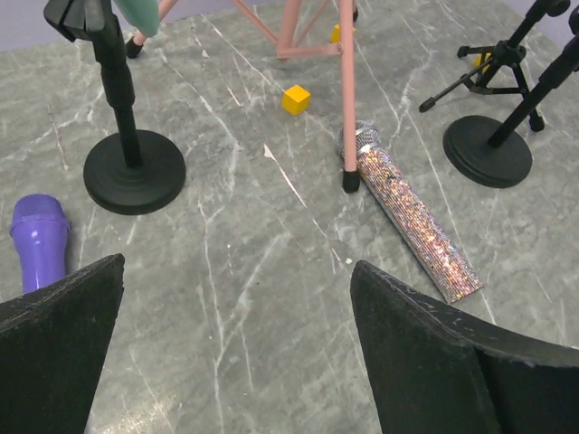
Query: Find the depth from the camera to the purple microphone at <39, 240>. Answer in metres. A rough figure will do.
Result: Its depth is about 0.32 m.
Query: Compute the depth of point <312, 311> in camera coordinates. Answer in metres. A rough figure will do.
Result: 0.39 m from the camera.
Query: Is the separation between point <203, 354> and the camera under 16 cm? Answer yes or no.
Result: no
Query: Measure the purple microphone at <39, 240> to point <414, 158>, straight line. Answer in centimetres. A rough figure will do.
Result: About 44 cm apart.
